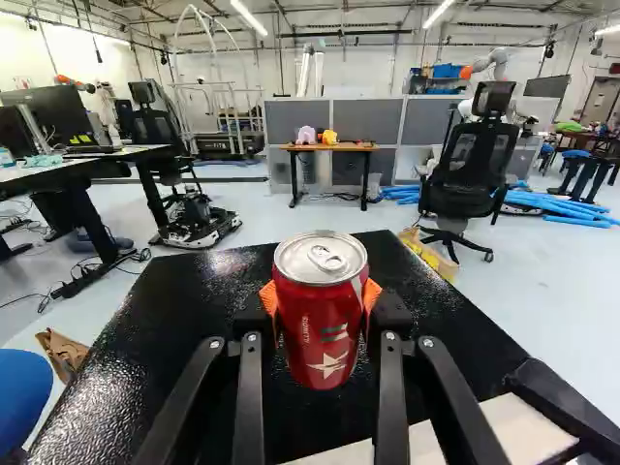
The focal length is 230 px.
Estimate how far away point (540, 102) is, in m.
2.852
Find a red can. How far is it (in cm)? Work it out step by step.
Position in the image: (320, 265)
Edges: (278, 310), (362, 310)
Apparent span = 362 - 278 = 84 px
Actual span: about 5.1 cm
Distance = focal length * actual span / apparent span = 230 * 5.1 / 84 = 14.0 cm
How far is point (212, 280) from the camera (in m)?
0.352
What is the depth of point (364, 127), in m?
2.784
